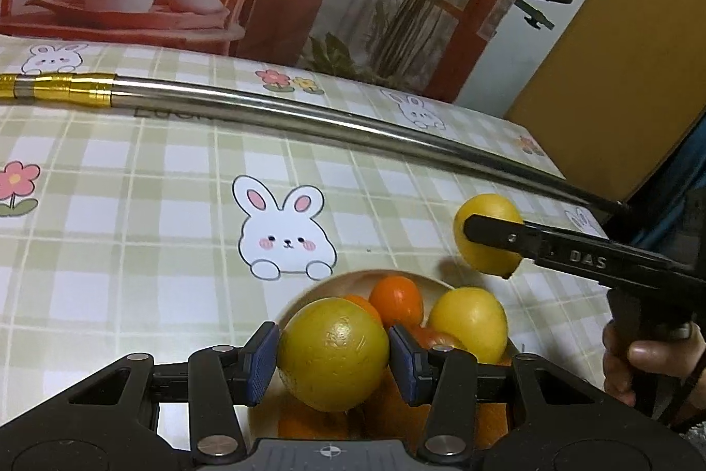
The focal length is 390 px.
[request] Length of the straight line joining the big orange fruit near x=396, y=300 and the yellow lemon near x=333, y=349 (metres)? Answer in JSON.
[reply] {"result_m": 0.100}
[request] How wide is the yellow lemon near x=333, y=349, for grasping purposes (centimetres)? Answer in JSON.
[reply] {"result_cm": 4.0}
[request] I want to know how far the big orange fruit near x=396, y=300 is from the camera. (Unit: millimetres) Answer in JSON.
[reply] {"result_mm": 223}
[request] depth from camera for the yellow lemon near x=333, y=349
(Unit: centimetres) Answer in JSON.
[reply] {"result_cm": 13.0}
